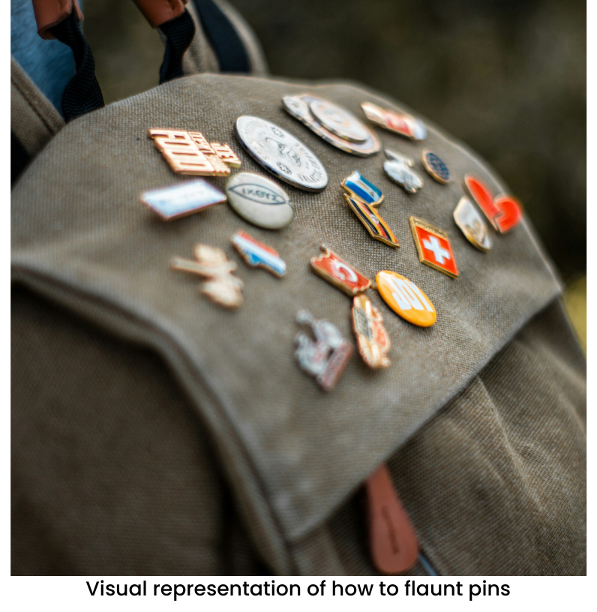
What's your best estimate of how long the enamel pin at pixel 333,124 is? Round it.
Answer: ~0.05 metres
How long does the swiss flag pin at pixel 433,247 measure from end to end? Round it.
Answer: ~0.03 metres
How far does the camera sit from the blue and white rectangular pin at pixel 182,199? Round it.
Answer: ~0.22 metres
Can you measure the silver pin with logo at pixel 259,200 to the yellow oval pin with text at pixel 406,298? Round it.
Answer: ~0.06 metres
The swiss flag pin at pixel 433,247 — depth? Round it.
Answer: ~0.28 metres
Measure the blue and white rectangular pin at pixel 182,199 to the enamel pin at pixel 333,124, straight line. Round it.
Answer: ~0.11 metres
